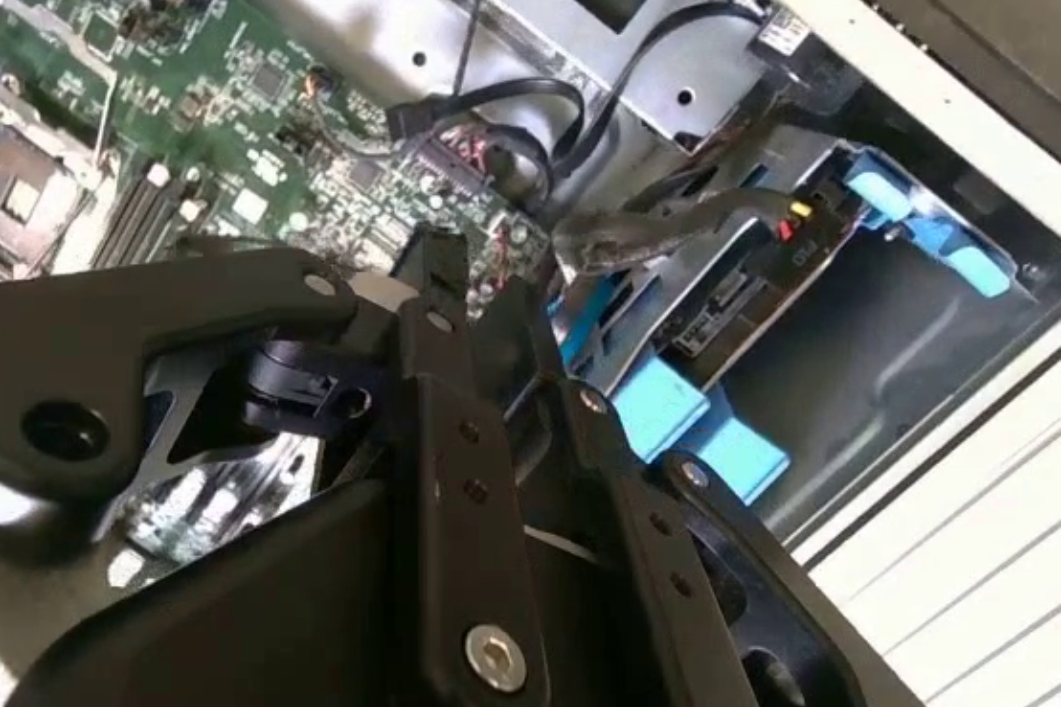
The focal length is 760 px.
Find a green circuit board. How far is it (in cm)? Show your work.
Location: (211, 106)
Edge pixels: (164, 167), (275, 21)
Apparent size = √((275 − 164)² + (167 − 21)²) = 183 px
Actual size ≈ 8.5 cm
Depth = focal length × actual size / apparent size = 760 × 8.5 / 183 = 35.3 cm
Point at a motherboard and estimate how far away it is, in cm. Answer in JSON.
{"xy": [135, 119], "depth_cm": 34.9}
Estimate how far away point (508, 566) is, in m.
0.07
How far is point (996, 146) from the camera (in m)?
0.17
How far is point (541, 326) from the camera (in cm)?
14.0
